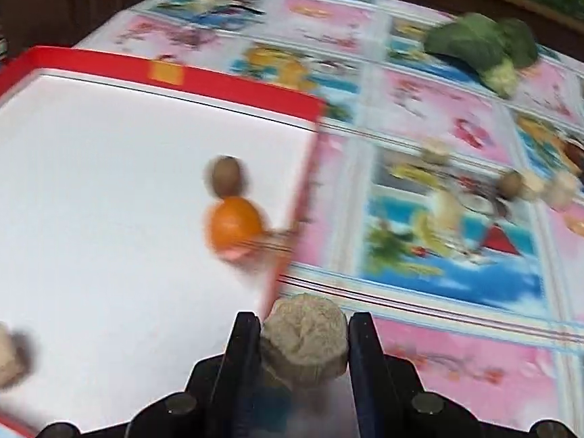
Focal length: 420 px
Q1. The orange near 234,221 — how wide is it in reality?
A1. 1.1 in.

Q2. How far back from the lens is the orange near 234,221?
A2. 7.7 in.

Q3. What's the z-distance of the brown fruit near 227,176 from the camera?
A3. 9.0 in.

